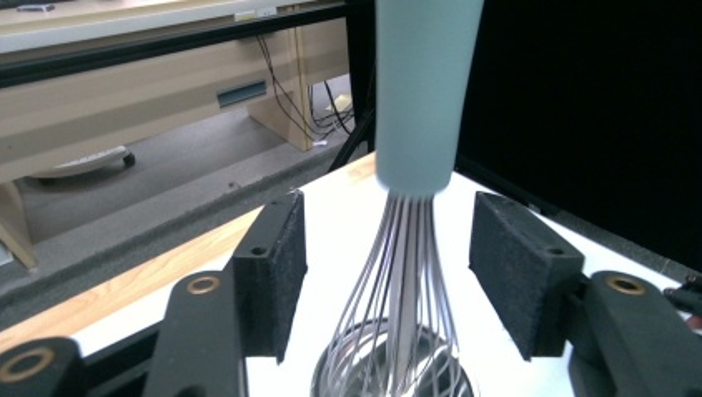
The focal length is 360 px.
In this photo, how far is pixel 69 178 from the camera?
5.507 ft

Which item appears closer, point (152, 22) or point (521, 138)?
point (152, 22)

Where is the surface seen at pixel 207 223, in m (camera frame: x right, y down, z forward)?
(-0.571, 0.099, 1.429)

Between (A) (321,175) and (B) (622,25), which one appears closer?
(B) (622,25)

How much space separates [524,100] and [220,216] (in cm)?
118.1

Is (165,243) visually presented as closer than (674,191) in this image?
No

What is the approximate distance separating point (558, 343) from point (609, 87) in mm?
1097

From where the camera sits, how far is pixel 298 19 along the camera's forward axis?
1.132 metres

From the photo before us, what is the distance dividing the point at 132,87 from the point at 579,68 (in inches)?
53.65

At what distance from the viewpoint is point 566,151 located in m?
1.111

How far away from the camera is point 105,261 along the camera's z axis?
1.278 metres

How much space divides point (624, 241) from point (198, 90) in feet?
5.544

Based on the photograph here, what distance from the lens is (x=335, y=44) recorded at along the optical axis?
1.600 meters

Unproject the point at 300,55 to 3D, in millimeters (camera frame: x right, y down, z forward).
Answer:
(-213, -599, 1510)

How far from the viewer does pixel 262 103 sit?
6.319ft

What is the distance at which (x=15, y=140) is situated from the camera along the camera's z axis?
108.2 cm

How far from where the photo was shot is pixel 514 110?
1157mm
